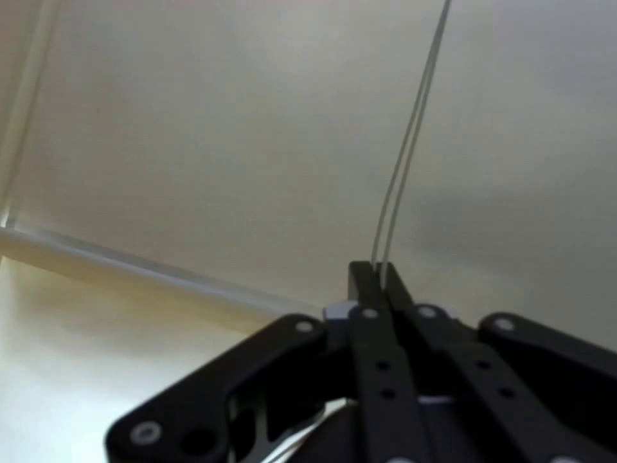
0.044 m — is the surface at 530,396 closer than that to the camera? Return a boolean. False
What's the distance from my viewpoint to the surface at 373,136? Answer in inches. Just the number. 9.2
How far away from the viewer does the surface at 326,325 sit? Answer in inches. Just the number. 5.0
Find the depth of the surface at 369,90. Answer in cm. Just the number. 23.5
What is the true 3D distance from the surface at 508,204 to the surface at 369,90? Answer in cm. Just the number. 8.6
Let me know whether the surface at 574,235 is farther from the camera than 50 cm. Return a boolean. False
